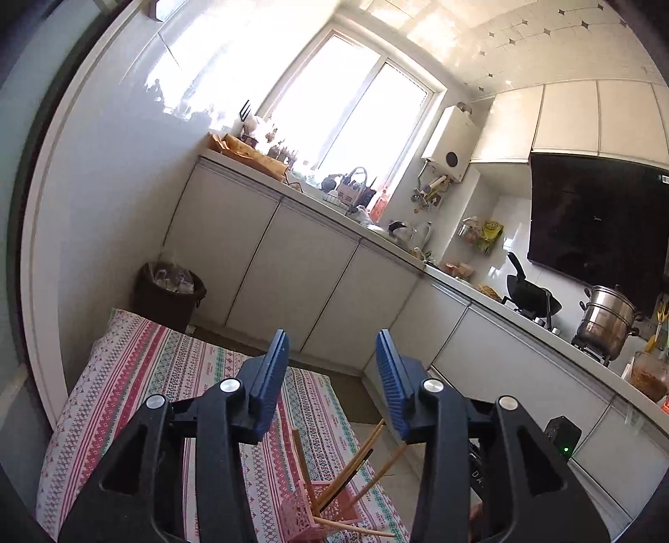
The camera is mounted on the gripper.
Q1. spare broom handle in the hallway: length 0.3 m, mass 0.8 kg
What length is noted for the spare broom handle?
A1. The spare broom handle's length is noted as 0.3 m.

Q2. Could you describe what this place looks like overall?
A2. It is a bright kitchen with pale cabinets running along the walls beneath a sunlit window, seen through a wide-angle lens. A table with a colourful striped cloth stands in the foreground, with a small pink basket of wooden sticks near the gripper's dark fingers. Pots and pans sit around the stove on the right, and a dark bin stands on the floor at the left.

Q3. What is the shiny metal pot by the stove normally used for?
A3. Cooking food

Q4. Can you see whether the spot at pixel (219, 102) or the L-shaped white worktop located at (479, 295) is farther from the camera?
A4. The L-shaped white worktop located at (479, 295)

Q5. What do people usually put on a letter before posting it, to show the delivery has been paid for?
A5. A postage stamp

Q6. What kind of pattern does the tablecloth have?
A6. Colourful stripes with small geometric motifs

